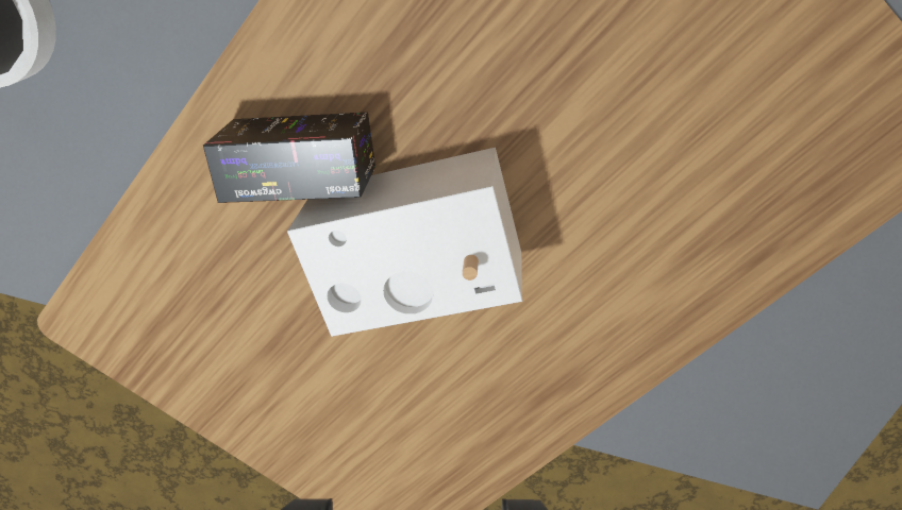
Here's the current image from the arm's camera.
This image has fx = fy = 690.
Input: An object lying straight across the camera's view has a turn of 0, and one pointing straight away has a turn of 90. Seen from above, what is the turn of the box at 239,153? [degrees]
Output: About 4°.
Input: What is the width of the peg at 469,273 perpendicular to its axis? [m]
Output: About 0.009 m.
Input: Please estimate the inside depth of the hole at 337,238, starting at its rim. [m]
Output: About 0.006 m.
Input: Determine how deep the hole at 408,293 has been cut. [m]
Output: About 0.009 m.
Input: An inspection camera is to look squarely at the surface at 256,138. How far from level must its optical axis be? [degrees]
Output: About 2°.
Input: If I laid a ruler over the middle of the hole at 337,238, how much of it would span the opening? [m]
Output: About 0.012 m.
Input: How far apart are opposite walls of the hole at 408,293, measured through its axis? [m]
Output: About 0.033 m.
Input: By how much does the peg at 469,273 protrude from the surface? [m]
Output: About 0.016 m.
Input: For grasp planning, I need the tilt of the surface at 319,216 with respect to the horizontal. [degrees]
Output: About 90°.
